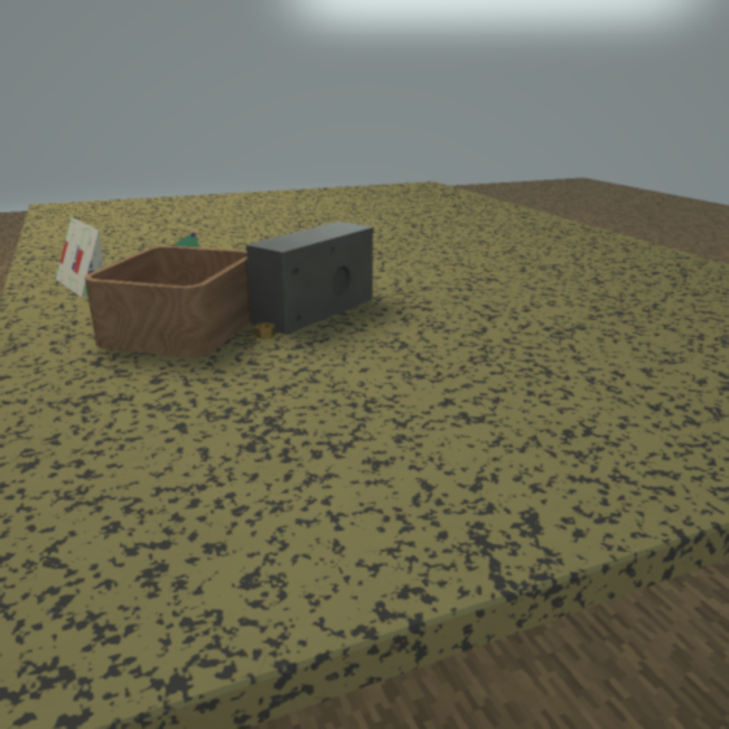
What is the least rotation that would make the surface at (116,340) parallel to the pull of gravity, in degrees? 0
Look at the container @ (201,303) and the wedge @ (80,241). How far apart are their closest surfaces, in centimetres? 9.4
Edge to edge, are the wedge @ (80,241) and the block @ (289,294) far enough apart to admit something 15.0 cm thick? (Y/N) Y
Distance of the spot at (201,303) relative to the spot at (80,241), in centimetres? 31.1
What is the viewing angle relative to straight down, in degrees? 66
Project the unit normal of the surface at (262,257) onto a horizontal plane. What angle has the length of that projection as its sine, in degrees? 90
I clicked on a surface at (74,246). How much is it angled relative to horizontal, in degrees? 67
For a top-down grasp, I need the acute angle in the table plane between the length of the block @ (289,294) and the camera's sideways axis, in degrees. 53
